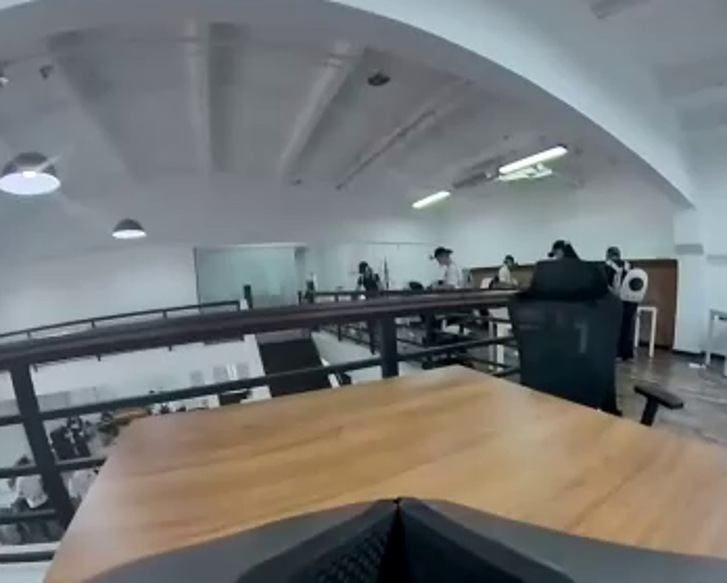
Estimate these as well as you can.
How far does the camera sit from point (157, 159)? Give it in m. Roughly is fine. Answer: About 5.2 meters
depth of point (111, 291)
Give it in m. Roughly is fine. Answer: About 5.4 meters
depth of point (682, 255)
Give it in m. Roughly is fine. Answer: About 3.2 meters
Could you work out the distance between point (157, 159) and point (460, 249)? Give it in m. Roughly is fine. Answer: About 6.4 meters
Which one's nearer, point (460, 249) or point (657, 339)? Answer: Point (657, 339)
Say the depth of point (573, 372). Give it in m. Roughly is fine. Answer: About 1.1 meters
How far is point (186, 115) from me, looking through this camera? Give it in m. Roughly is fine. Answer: About 4.2 meters
